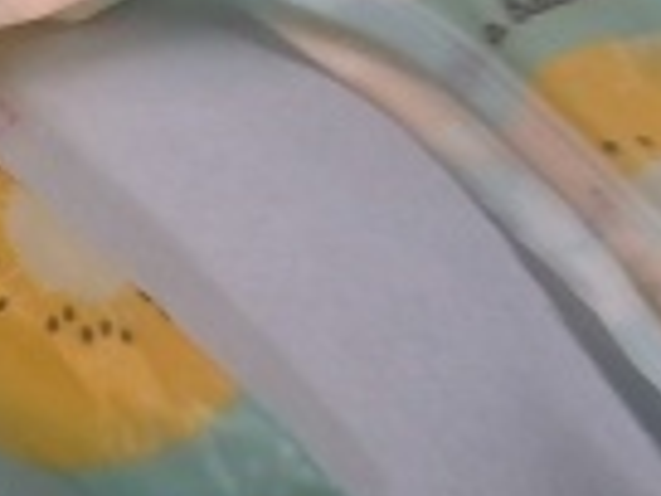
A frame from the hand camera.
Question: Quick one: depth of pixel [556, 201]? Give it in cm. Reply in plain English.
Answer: The z-distance from the camera to pixel [556, 201] is 13.9 cm.

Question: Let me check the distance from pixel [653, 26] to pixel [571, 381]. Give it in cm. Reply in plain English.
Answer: The distance from pixel [653, 26] to pixel [571, 381] is 5.0 cm.

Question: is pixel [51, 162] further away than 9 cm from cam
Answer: yes

